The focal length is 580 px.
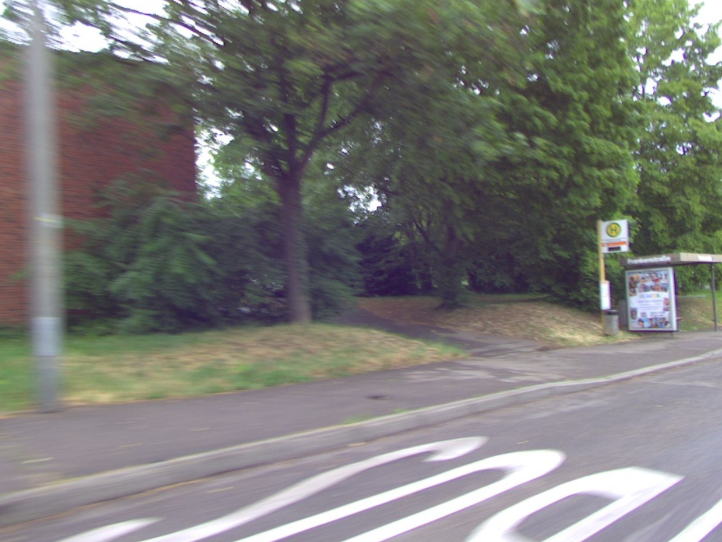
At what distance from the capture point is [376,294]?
28.8 metres

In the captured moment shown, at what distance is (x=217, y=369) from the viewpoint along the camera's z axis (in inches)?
352

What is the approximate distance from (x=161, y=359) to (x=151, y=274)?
9.65 feet

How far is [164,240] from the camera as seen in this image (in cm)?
1104

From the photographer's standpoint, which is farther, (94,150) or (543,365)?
(94,150)

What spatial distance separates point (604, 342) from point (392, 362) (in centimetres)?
780

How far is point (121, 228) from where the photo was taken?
13026 mm

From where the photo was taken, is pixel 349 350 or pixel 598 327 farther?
pixel 598 327

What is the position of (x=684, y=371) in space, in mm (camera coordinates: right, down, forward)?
(6024, 1820, 11353)

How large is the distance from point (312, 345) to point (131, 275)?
453cm

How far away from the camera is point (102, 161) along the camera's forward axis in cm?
1399

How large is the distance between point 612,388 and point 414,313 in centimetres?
1118

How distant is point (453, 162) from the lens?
1635 centimetres

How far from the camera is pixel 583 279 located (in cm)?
2062

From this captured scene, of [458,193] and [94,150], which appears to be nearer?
[94,150]

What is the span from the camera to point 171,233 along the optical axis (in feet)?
39.6

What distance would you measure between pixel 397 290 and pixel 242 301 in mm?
16551

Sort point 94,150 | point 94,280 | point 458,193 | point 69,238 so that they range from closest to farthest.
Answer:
point 94,280, point 69,238, point 94,150, point 458,193

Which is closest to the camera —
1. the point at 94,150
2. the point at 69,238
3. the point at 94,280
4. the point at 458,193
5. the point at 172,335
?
the point at 172,335

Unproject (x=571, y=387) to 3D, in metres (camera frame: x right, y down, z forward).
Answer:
(3.16, 1.70, 9.02)

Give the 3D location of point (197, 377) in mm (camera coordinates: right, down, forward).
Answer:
(-2393, 1503, 8285)

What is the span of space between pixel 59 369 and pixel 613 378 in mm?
8733

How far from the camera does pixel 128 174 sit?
14421 mm
